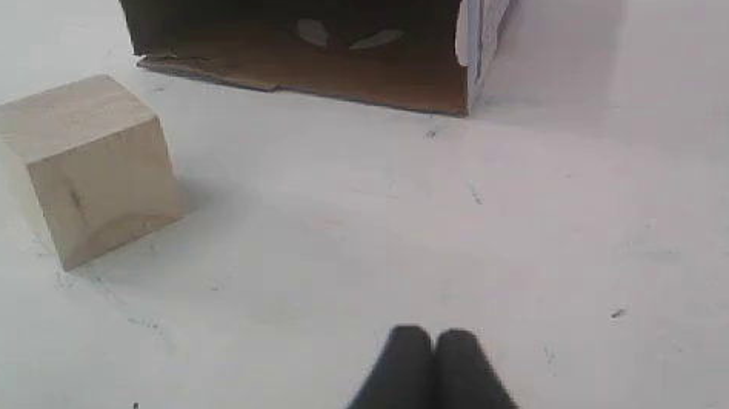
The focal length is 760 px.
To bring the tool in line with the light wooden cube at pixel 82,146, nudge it left.
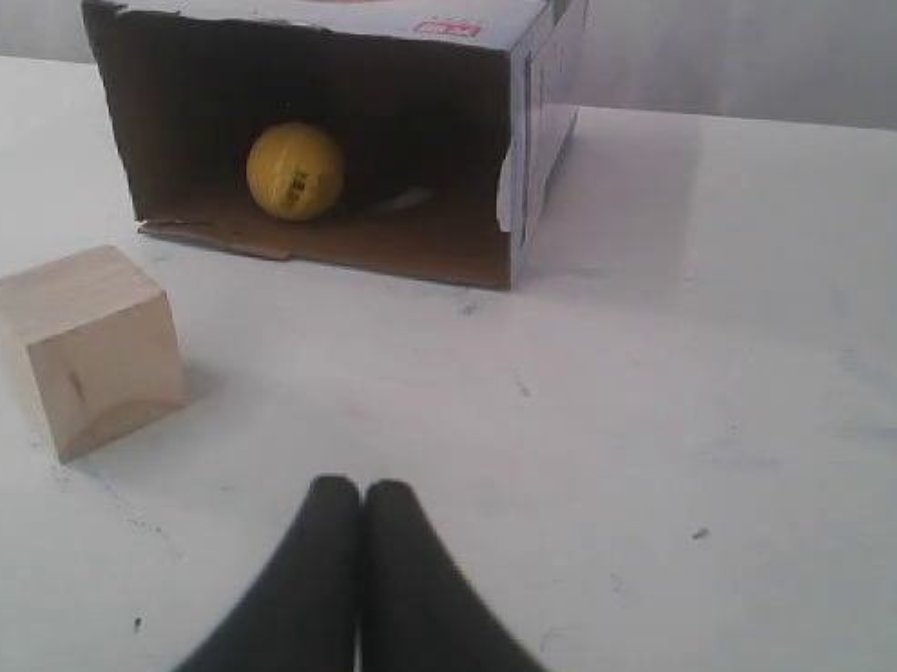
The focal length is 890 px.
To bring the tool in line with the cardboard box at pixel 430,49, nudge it right.
